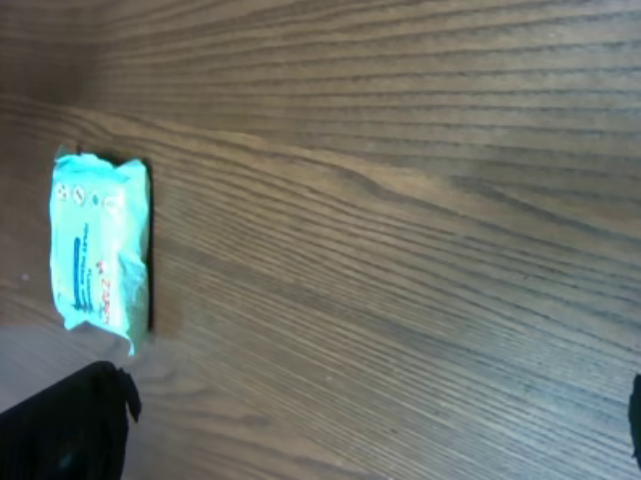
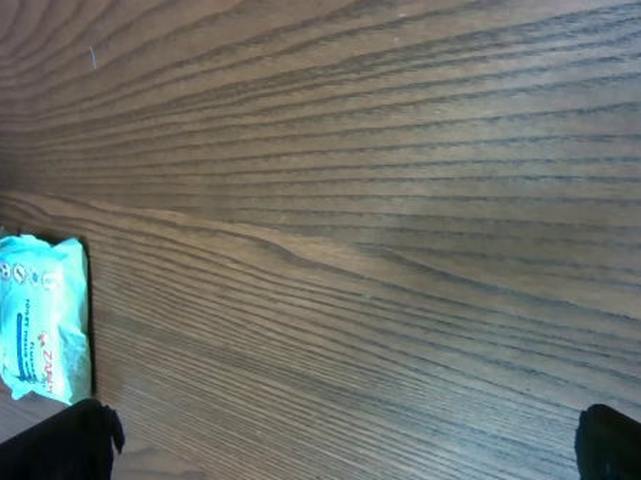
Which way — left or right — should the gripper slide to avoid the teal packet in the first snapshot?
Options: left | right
right

